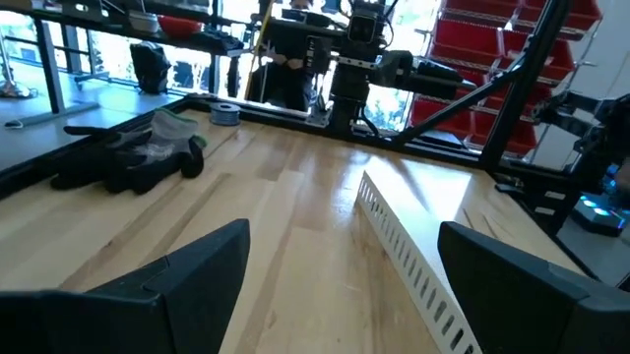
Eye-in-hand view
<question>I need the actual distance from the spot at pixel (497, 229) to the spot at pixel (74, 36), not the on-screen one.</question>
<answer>371.4 centimeters</answer>
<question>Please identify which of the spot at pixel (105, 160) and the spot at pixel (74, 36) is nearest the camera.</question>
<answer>the spot at pixel (105, 160)</answer>
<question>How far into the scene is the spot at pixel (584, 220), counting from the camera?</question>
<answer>241.8 centimeters</answer>
